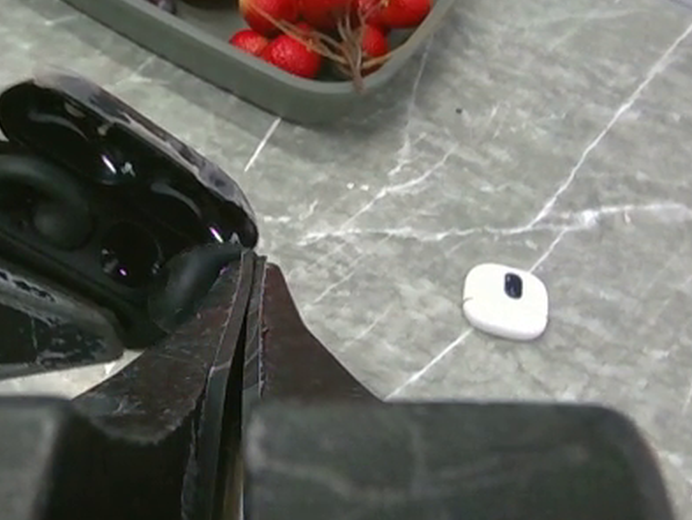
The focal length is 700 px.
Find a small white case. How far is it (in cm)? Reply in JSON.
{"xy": [509, 300], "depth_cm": 43.1}
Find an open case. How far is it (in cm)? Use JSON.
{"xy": [97, 217], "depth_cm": 15.0}
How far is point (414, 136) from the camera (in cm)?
51.8
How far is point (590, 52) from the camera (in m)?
0.592
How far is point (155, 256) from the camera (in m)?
0.155
